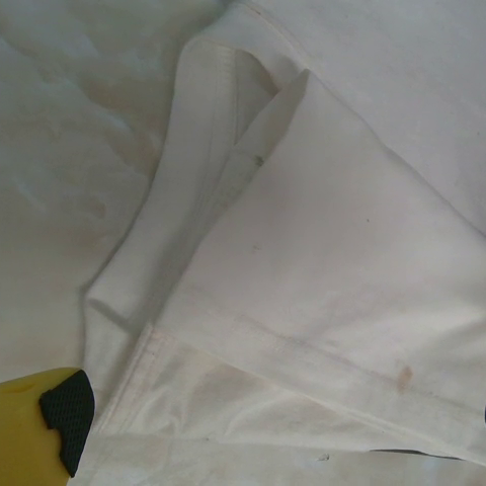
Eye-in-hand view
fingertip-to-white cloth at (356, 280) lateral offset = 3.6 centimeters right.
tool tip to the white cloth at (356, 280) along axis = 11.5 centimeters.
